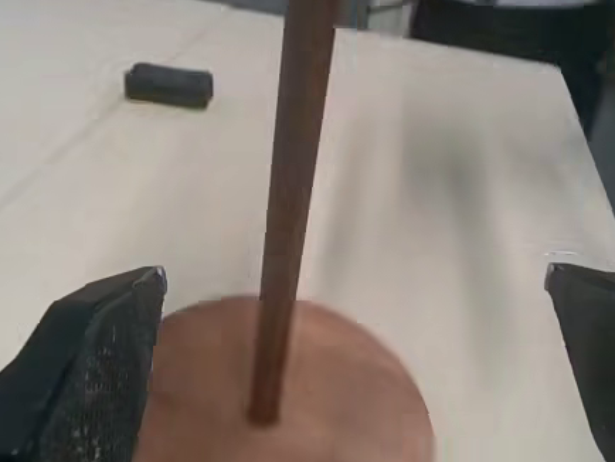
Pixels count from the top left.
From the viewpoint of this shot, is the point at x=495, y=165 under 20cm away?
no
From the viewpoint of this shot, is the point at x=464, y=447 under 13cm away?
no
From the viewpoint of this shot, is the point at x=95, y=183 under 10cm away?
no
From the viewpoint of this shot, is the point at x=183, y=339 under 60cm away?
yes
From the viewpoint of this shot, is the point at x=495, y=216 under 89cm away?
yes
From the viewpoint of this shot, is the point at x=244, y=414 under 54cm away?
yes
Can you tell how far the point at x=512, y=230 is from the camera, in cm? Number only.
36
